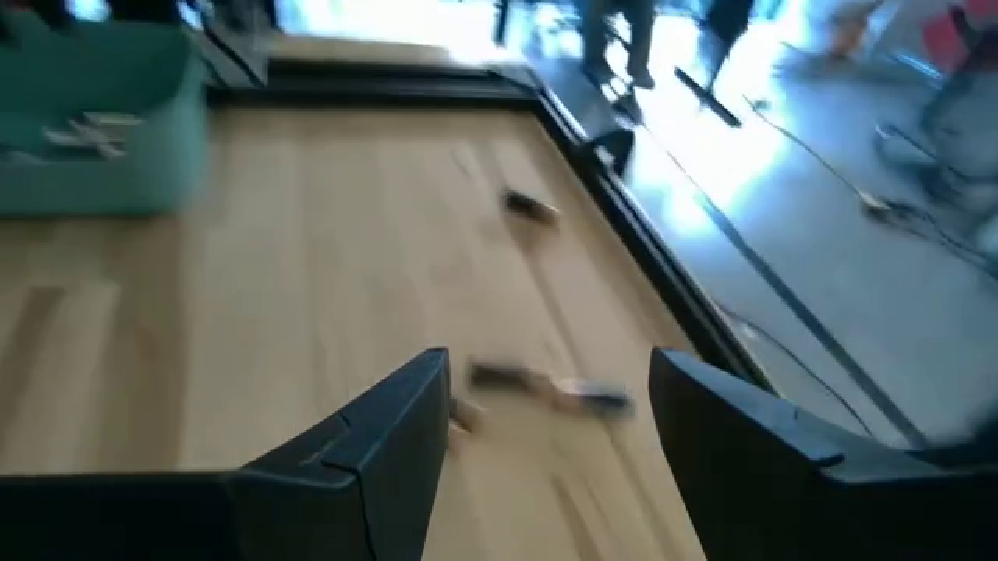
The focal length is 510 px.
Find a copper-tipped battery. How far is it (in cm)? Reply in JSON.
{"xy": [521, 203], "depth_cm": 42.9}
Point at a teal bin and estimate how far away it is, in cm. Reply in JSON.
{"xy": [119, 69], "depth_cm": 38.8}
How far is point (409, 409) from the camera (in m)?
0.075
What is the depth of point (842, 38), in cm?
346.3
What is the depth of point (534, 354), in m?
0.330
